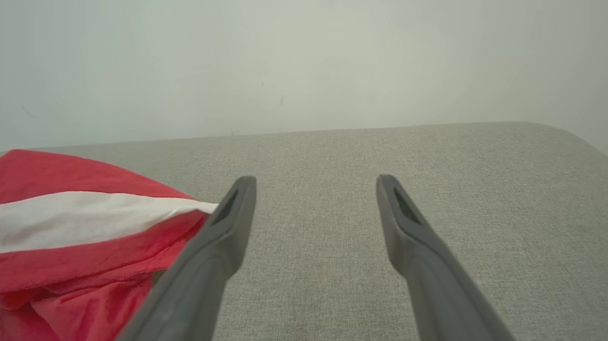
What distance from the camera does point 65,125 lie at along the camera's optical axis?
2.164 ft

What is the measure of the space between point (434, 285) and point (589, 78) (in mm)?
640

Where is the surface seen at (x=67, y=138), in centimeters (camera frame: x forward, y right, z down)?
(67.9, -51.1, -6.9)

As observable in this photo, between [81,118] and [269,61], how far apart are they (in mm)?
423

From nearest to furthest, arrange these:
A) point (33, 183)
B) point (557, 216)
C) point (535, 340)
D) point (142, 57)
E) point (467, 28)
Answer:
point (535, 340) < point (33, 183) < point (557, 216) < point (467, 28) < point (142, 57)

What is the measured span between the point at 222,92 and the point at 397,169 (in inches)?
15.15

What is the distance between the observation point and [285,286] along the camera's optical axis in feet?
0.74

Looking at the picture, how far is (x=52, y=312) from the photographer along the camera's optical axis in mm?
198

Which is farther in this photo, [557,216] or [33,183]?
[557,216]

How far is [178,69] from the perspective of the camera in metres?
0.56

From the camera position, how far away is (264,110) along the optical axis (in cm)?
58.4

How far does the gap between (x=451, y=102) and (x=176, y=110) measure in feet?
1.71

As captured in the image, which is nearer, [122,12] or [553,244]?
[553,244]

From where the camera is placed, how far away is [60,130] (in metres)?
0.67

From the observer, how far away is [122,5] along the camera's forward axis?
1.668 ft

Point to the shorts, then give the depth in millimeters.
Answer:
(47, 220), 198 millimeters

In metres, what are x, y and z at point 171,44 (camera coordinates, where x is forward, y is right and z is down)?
(0.536, -0.231, -0.221)

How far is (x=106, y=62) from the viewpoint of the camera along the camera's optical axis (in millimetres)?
570
